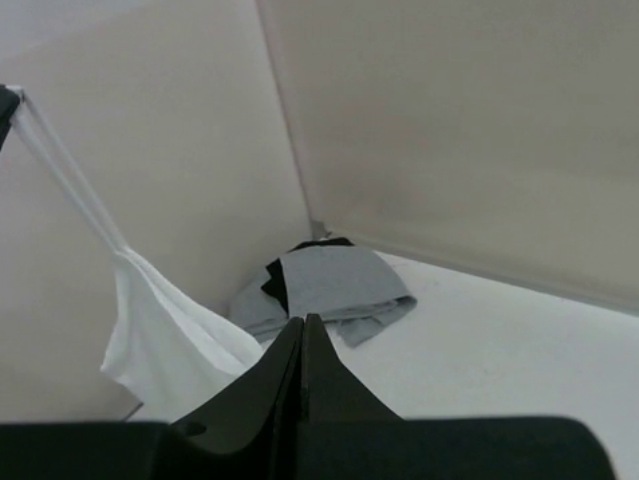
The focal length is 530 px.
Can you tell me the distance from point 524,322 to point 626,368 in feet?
0.520

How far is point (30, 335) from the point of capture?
763mm

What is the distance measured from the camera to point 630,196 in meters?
0.737

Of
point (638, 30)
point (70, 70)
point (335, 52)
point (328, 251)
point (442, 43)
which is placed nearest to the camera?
point (638, 30)

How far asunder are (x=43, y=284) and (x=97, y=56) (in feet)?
1.110

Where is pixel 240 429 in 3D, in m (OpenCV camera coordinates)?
(-0.011, 0.027, 0.073)

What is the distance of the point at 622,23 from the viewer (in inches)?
24.67

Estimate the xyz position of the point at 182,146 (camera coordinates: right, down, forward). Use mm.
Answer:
(-236, -160, 919)

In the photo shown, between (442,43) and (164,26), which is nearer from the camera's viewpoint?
(442,43)

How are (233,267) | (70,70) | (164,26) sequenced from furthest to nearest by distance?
(233,267), (164,26), (70,70)

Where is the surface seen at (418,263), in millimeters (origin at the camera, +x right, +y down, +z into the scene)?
(192, 46, 1019)

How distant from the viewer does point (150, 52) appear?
831mm

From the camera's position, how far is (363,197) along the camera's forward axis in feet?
3.576

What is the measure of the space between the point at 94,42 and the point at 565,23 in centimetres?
63.7

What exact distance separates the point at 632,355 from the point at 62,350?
851 millimetres

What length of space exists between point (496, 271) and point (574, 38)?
1.420 ft

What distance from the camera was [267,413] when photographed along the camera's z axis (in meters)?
0.081

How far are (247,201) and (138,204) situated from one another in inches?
10.06

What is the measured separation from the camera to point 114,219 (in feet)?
2.750

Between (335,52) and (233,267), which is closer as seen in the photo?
(335,52)

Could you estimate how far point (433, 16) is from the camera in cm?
77.1

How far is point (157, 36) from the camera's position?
836 millimetres

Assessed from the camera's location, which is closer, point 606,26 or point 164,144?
point 606,26
